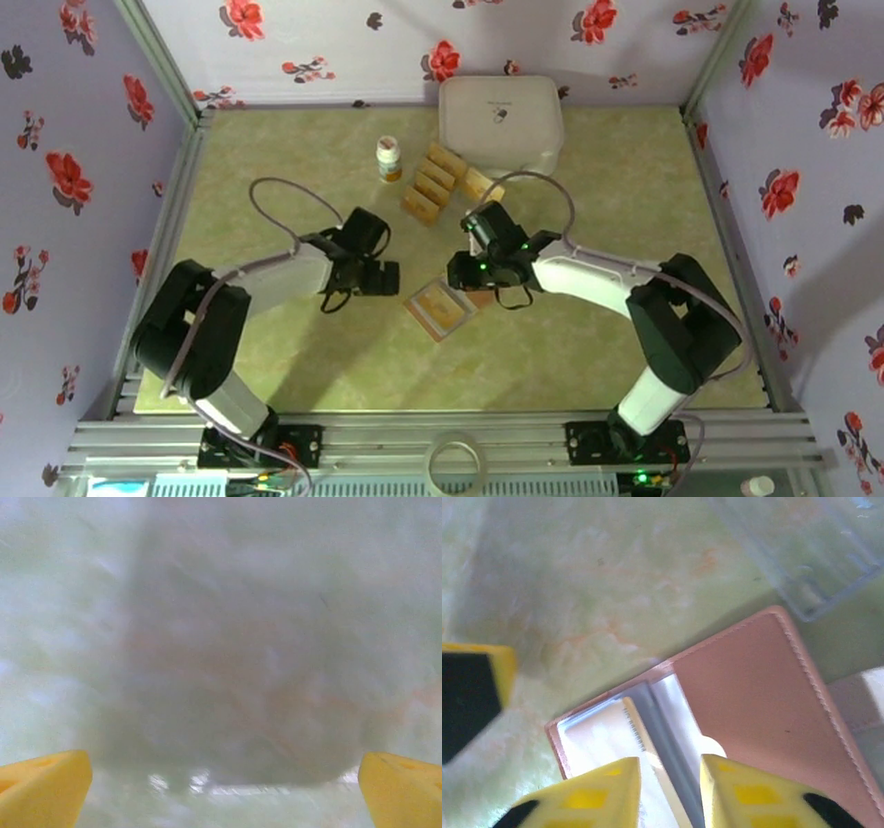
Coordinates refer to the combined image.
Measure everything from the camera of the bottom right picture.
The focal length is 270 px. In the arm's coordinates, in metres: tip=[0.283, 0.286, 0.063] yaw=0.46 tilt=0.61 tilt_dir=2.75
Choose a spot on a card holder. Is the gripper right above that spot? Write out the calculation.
Card holder: at (753, 683)
Spot straight below the gripper: (710, 734)
Offset right in the image ≈ 0.022 m
Offset up in the image ≈ 0.027 m
Image right, in the arm's axes = (cos(yaw), sin(yaw)) = (cos(0.46), sin(0.46)) = (0.896, 0.444)
Image up, in the arm's axes = (-sin(yaw), cos(yaw)) = (-0.444, 0.896)
Move = offset right * image right + offset up * image up = 0.022 * (0.896, 0.444) + 0.027 * (-0.444, 0.896) = (0.008, 0.034) m
Target = tip + move = (0.283, 0.286) + (0.008, 0.034) = (0.291, 0.320) m
Distance to move = sqrt(0.008^2 + 0.034^2) = 0.035 m
Lined up (within 0.02 m)? 0.035 >= 0.02, so no
